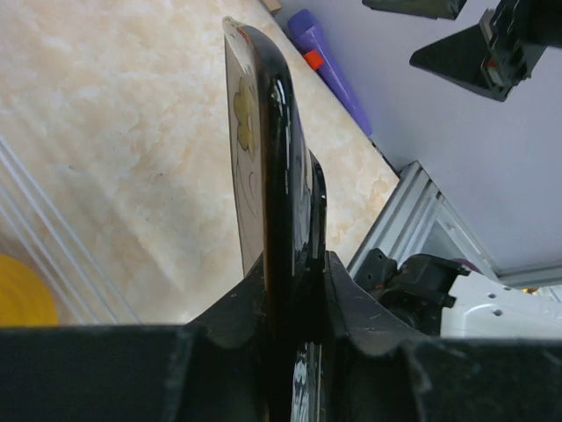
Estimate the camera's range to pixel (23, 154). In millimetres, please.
350 millimetres.
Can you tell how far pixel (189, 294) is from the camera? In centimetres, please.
39.4 centimetres.
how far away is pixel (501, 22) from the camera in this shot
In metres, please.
0.215 metres.
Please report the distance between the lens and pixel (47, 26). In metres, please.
0.394 metres.
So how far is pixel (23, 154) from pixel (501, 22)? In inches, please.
15.4 inches.
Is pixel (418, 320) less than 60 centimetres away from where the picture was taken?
Yes.
